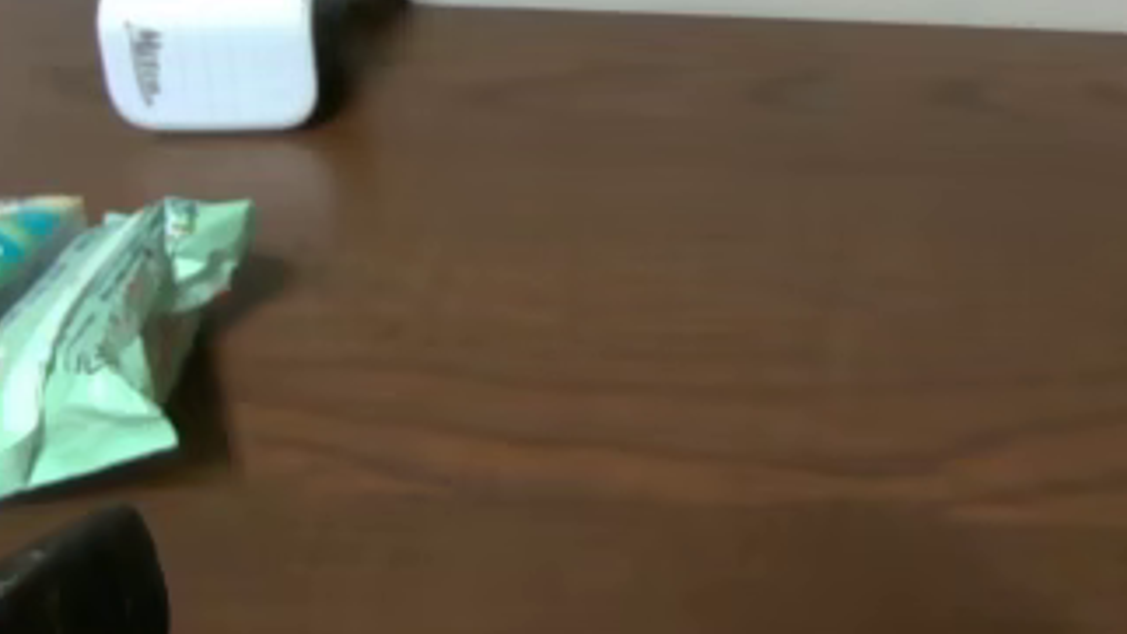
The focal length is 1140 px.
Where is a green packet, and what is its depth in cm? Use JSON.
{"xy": [50, 408], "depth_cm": 29.8}
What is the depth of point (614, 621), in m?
0.28
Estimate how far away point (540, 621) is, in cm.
28.3
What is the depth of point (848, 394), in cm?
35.9
